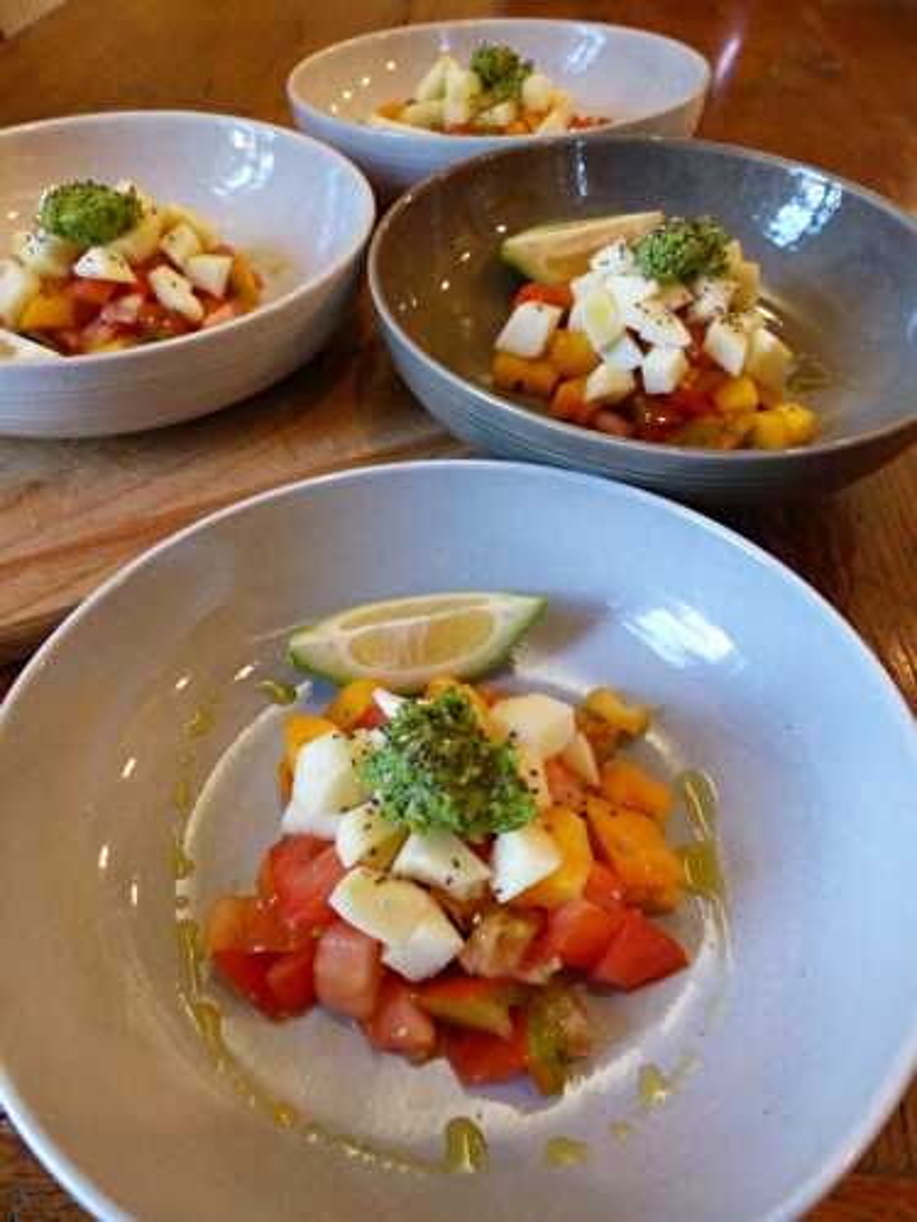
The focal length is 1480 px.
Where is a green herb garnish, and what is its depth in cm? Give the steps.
Pixel: (446, 773)
Edge pixels: (385, 736), (534, 817)
Apparent size = √((534 − 385)² + (817 − 736)²) = 170 px
Actual size ≈ 3.6 cm
Distance = focal length × actual size / apparent size = 1480 × 3.6 / 170 = 31.3 cm
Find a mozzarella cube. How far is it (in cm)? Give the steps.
Pixel: (382, 905)
Edge pixels: (331, 893), (434, 917)
Apparent size = √((434 − 331)² + (917 − 893)²) = 106 px
Actual size ≈ 2.2 cm
Distance = focal length × actual size / apparent size = 1480 × 2.2 / 106 = 30.7 cm
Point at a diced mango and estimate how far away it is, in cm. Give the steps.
Pixel: (637, 856)
Edge pixels: (595, 797), (673, 907)
Apparent size = √((673 − 595)² + (907 − 797)²) = 135 px
Actual size ≈ 3.0 cm
Distance = focal length × actual size / apparent size = 1480 × 3.0 / 135 = 32.9 cm
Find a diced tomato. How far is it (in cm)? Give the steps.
Pixel: (248, 927)
Edge pixels: (209, 920), (301, 937)
Apparent size = √((301 − 209)² + (937 − 920)²) = 94 px
Actual size ≈ 2.1 cm
Distance = focal length × actual size / apparent size = 1480 × 2.1 / 94 = 33.1 cm
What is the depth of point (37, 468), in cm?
43.5
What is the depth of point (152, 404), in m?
0.421
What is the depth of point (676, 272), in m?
0.443
